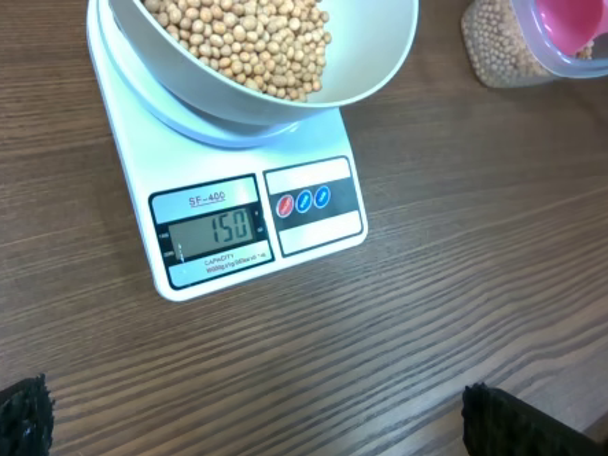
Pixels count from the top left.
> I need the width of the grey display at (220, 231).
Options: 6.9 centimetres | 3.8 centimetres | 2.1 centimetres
2.1 centimetres
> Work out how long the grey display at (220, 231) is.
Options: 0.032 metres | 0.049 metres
0.049 metres
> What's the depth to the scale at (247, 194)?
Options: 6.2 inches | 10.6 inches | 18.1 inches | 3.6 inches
10.6 inches
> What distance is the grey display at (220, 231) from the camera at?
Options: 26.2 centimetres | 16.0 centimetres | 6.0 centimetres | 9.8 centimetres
26.2 centimetres
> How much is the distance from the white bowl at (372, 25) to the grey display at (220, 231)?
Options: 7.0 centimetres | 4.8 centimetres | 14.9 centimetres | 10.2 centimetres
14.9 centimetres
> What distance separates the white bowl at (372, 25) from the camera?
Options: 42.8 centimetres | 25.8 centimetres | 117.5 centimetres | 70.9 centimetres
25.8 centimetres
